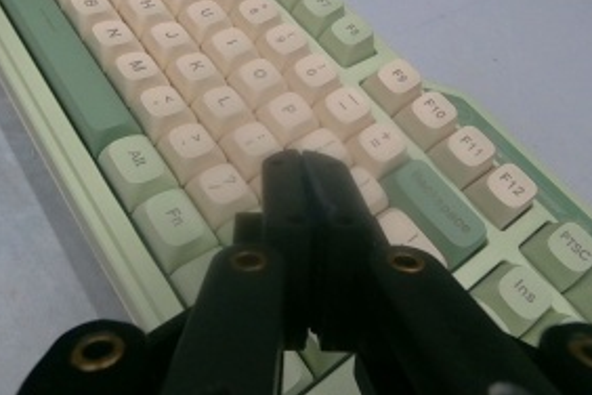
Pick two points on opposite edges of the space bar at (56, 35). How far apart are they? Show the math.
Physical span ~ 1.7 cm
Endpoints: (31, 51), (71, 27)
Span in pixels = sqrt((71 - 31)**2 + (51 - 27)**2) = 47 px
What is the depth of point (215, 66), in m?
0.170
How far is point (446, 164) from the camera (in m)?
0.162
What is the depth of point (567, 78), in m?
0.267
